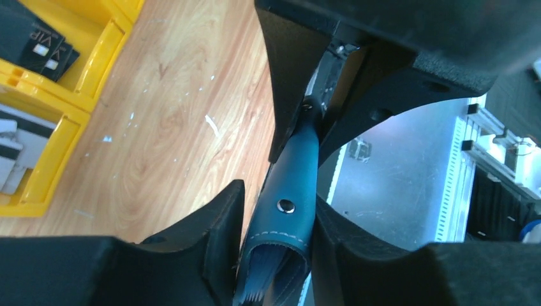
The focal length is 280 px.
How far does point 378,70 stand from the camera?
98mm

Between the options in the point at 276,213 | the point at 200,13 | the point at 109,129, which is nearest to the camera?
the point at 276,213

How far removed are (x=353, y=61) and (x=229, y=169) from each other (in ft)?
1.028

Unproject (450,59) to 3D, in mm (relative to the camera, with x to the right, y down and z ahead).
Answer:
(41, -22, 63)

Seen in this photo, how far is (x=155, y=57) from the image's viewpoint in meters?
0.372

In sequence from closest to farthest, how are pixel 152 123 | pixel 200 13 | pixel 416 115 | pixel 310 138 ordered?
1. pixel 310 138
2. pixel 152 123
3. pixel 200 13
4. pixel 416 115

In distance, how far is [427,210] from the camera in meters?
0.643

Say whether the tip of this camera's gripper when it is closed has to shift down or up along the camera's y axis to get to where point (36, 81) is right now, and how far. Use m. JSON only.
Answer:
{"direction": "up", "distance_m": 0.087}

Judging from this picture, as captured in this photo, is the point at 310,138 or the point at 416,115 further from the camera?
the point at 416,115

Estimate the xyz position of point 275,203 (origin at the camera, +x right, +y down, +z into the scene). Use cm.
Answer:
(0.0, 1.7, 9.9)

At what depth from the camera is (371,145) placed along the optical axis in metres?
0.560

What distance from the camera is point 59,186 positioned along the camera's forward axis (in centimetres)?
31.5

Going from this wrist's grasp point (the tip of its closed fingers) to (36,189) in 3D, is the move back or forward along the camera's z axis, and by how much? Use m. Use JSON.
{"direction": "forward", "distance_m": 0.123}

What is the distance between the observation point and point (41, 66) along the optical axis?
0.300 metres

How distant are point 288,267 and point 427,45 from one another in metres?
0.086

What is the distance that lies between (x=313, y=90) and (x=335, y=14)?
17.57 inches

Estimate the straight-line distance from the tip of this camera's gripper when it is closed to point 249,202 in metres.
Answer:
0.287

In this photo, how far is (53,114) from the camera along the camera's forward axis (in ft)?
1.013

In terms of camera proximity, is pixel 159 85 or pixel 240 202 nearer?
pixel 240 202

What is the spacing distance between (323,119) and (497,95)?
3.175 meters

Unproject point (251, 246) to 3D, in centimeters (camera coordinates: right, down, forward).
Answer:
(-0.8, 3.0, 9.1)

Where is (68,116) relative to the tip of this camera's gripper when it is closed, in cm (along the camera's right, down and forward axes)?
(-21.5, -5.9, 13.5)

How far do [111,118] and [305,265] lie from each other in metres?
0.338

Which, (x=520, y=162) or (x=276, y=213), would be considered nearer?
(x=276, y=213)

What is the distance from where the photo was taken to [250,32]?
442 mm

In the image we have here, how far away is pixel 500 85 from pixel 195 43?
3146mm

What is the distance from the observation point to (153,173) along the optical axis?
0.364 metres
